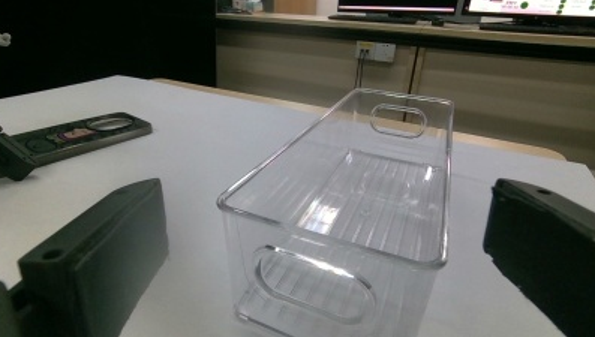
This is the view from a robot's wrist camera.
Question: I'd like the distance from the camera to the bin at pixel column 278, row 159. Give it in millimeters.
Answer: 203

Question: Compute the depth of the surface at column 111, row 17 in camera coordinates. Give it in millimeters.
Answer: 1306

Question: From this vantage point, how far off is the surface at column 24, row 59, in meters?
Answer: 1.059

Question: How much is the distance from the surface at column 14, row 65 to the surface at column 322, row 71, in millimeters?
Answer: 1188

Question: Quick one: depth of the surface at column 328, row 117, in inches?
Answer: 11.0

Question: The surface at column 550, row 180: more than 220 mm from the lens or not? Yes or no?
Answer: Yes.

